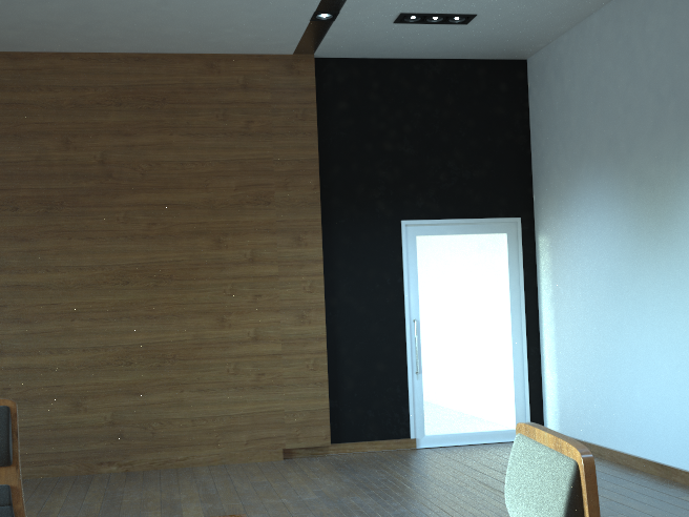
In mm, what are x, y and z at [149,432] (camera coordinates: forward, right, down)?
(8178, -1728, 1542)

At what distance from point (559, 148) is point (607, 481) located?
3.16 metres

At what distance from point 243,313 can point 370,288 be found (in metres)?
1.23

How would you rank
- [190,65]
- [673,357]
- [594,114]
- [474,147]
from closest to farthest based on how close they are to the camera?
[673,357] < [594,114] < [190,65] < [474,147]

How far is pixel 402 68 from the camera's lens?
896cm

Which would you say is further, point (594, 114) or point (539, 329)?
point (539, 329)

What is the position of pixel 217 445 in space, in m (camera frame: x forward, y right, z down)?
(8.29, -1.14, 1.67)

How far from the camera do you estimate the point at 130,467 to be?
8.09m

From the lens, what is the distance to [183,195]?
8.36 meters

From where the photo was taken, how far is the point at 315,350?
852cm

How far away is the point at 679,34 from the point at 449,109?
2.77 metres

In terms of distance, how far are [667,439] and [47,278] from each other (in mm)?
5251

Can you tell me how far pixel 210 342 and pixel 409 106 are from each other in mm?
2917

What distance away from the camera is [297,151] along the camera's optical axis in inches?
338

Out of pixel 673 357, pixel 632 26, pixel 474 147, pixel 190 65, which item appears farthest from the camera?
pixel 474 147

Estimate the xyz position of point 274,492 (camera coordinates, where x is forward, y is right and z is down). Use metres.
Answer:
(6.90, -0.52, 1.75)

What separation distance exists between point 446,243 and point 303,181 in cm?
152

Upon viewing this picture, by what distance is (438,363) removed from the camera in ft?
29.1

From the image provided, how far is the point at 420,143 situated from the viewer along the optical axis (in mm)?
8943

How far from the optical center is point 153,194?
832 centimetres

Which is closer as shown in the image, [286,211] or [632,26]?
[632,26]

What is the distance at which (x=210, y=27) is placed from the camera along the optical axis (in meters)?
7.74

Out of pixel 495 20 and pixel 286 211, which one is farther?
pixel 286 211
